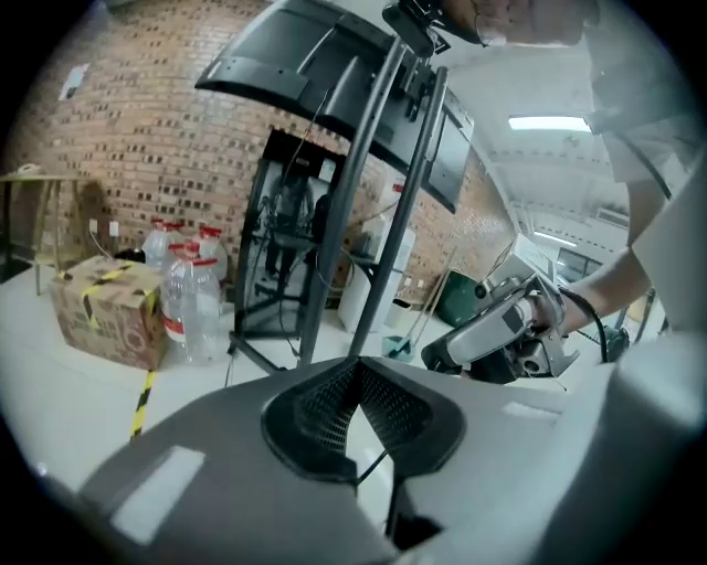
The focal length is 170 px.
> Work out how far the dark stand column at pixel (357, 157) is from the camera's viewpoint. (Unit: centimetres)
35
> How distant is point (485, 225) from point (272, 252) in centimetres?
312
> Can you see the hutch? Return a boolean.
False
